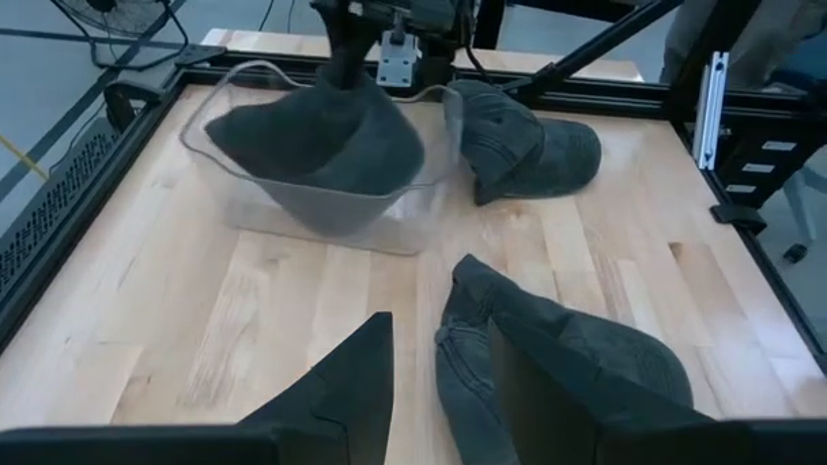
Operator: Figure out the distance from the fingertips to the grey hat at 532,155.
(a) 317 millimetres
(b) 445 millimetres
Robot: (b)
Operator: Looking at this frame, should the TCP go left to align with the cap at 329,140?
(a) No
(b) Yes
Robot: (b)
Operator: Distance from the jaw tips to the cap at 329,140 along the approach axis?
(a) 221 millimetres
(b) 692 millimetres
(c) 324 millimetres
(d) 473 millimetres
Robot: (c)
